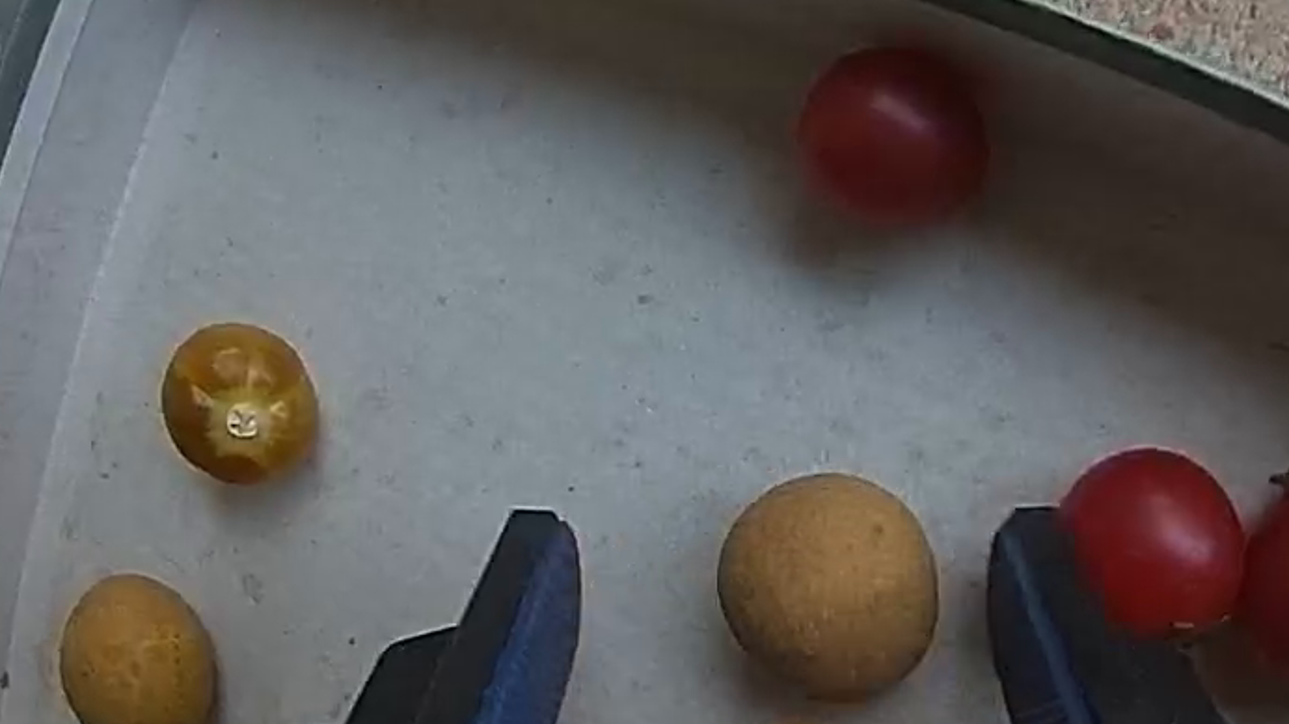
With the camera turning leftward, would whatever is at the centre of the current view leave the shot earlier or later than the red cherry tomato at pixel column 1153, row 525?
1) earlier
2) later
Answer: 2
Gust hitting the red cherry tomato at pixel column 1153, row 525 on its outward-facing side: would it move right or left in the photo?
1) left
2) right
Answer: 1
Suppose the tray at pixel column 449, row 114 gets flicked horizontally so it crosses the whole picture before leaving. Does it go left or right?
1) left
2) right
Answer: 2
